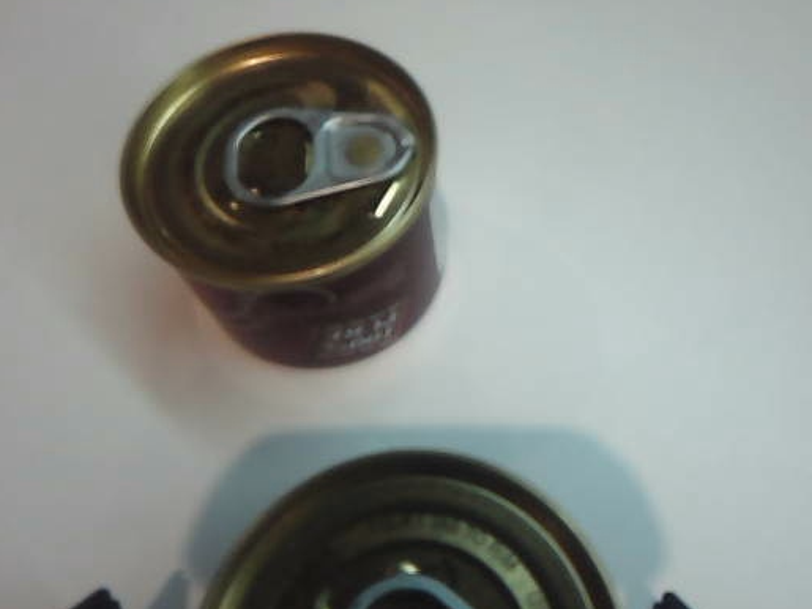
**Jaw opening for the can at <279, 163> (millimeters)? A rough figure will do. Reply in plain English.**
Around 53mm across.

